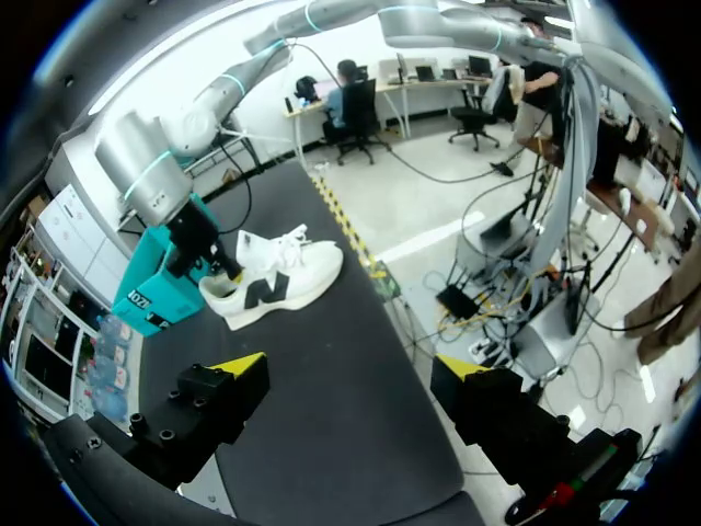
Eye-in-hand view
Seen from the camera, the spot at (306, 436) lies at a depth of 1 ft.
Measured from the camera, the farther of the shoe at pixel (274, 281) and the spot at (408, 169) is the spot at (408, 169).
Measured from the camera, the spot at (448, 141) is 8 ft away.
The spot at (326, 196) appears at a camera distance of 7 ft.
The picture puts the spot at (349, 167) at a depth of 8 ft.
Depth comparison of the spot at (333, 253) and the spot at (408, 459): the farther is the spot at (333, 253).
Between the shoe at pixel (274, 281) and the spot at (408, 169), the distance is 7 ft.
